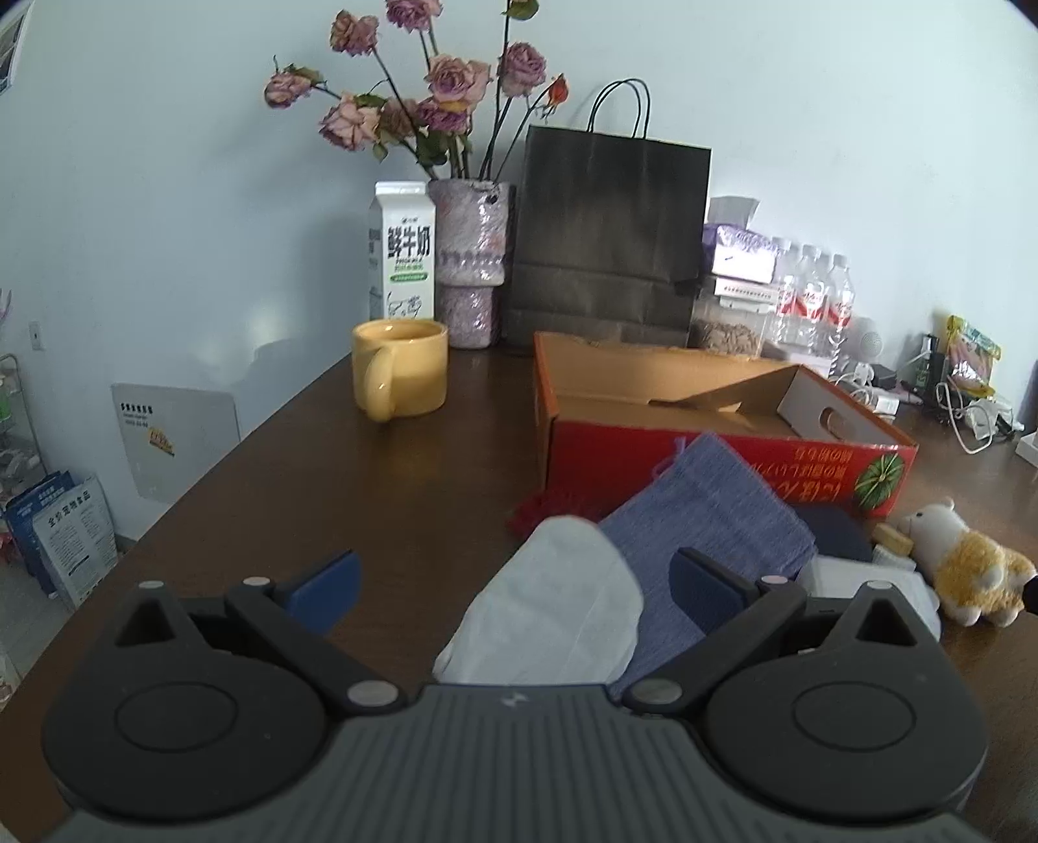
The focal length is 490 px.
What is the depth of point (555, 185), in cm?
58.6
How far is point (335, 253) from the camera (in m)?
0.738
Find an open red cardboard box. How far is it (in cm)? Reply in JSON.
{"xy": [616, 463], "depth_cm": 31.0}
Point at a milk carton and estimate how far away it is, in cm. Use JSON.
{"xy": [403, 253], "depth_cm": 57.4}
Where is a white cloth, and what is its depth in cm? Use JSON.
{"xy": [552, 610], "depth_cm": 21.2}
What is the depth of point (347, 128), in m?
0.455
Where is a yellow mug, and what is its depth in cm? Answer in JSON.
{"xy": [399, 370], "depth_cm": 43.0}
